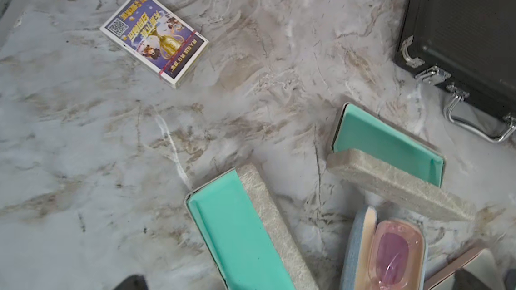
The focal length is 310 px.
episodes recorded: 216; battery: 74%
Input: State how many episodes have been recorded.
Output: 216 episodes
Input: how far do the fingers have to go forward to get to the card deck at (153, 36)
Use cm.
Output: 25.8 centimeters
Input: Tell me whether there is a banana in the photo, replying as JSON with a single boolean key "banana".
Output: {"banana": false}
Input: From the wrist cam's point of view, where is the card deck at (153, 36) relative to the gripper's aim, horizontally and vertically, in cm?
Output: left by 15.1 centimeters / up by 1.2 centimeters
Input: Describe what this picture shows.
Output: A marbled surface seen from above holds a small colourful box, two teal trays each with a pale stone-like bar alongside, a pink and blue item and part of a black case with metal fittings.
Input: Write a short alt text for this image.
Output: Assorted small objects spread out on a marbled surface.
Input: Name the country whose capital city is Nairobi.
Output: Nairobi is the capital of Kenya.
